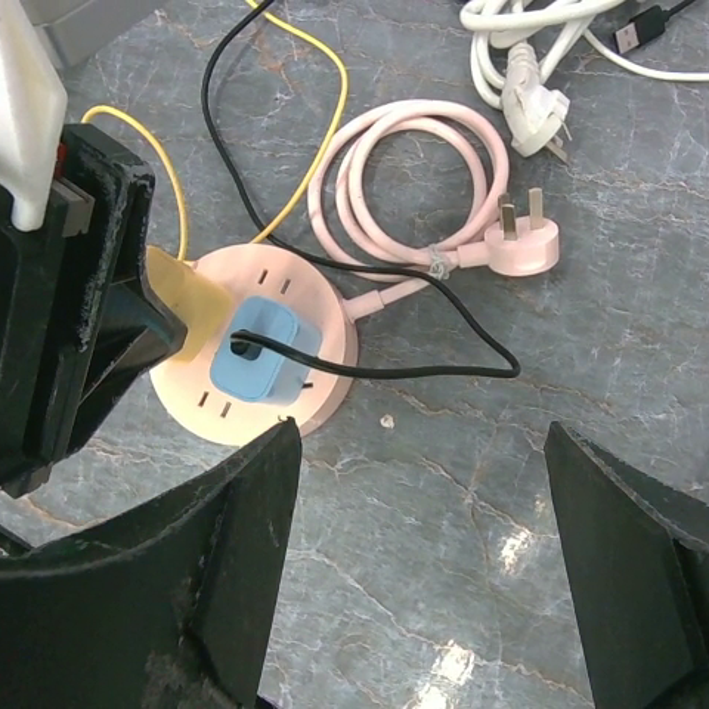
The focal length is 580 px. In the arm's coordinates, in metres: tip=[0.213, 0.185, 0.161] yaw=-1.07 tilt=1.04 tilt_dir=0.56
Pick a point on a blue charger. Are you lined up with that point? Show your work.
Blue charger: pixel (250, 372)
Spot straight below the gripper: (452, 445)
Offset right in the image ≈ -0.078 m
Offset up in the image ≈ 0.029 m
Image right, in the arm's axes = (cos(yaw), sin(yaw)) = (cos(-1.07), sin(-1.07)) = (0.480, -0.877)
Image up, in the arm's axes = (-sin(yaw), cos(yaw)) = (0.877, 0.480)
Move = offset right × image right + offset up × image up = -0.078 × (0.480, -0.877) + 0.029 × (0.877, 0.480) = (-0.012, 0.082) m
Goal = tip + move = (0.213, 0.185) + (-0.012, 0.082) = (0.201, 0.267) m
Distance to move = √((-0.012)² + 0.082²) = 0.083 m
Lined up (within 0.02 m)? 0.083 ≥ 0.02, so no
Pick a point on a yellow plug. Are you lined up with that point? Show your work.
Yellow plug: pixel (198, 302)
Spot straight below the gripper: (452, 445)
Offset right in the image ≈ -0.113 m
Offset up in the image ≈ 0.066 m
Image right, in the arm's axes = (cos(yaw), sin(yaw)) = (cos(-1.07), sin(-1.07)) = (0.480, -0.877)
Image up, in the arm's axes = (-sin(yaw), cos(yaw)) = (0.877, 0.480)
Move = offset right × image right + offset up × image up = -0.113 × (0.480, -0.877) + 0.066 × (0.877, 0.480) = (0.004, 0.131) m
Goal = tip + move = (0.213, 0.185) + (0.004, 0.131) = (0.217, 0.316) m
Distance to move = √(0.004² + 0.131²) = 0.131 m
Lined up (within 0.02 m)? 0.131 ≥ 0.02, so no
